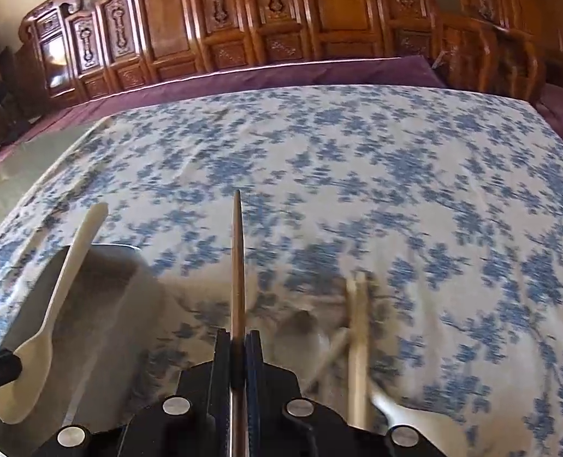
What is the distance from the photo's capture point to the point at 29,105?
1473mm

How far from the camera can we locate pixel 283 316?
267 mm

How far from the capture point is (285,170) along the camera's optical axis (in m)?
0.419

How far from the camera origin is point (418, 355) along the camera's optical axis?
0.224m

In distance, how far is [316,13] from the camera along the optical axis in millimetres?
1056

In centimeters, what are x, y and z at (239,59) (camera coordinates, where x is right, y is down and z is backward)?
(-14.4, -67.3, -120.5)

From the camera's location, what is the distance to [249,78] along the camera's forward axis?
1071mm

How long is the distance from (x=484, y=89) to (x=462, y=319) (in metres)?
0.632

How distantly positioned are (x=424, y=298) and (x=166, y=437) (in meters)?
0.245

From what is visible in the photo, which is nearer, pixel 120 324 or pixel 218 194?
pixel 120 324

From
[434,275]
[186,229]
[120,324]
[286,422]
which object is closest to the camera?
[286,422]

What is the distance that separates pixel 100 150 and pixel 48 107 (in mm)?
1392

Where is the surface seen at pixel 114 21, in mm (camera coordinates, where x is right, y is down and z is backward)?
(-710, -973, -1185)

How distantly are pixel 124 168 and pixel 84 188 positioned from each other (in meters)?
0.076

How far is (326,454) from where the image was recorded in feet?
0.199

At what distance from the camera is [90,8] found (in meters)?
1.160

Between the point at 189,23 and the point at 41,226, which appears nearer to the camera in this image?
the point at 41,226

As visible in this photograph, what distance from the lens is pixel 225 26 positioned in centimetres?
114.4

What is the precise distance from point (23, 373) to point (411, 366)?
269mm

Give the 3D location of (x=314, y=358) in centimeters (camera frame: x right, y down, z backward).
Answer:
(2.6, 9.5, -23.6)

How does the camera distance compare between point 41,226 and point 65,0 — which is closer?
point 41,226

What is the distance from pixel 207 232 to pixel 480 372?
0.963 ft

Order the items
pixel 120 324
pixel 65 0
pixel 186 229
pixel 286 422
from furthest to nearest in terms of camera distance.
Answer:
pixel 65 0
pixel 186 229
pixel 120 324
pixel 286 422
